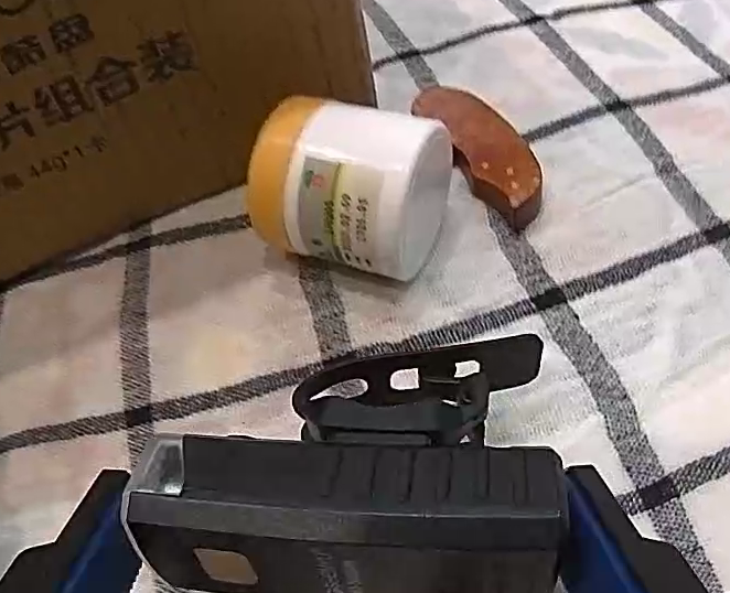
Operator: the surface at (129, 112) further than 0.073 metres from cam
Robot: Yep
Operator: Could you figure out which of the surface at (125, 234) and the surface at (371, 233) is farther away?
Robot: The surface at (125, 234)
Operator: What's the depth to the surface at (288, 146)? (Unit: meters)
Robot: 0.154 metres
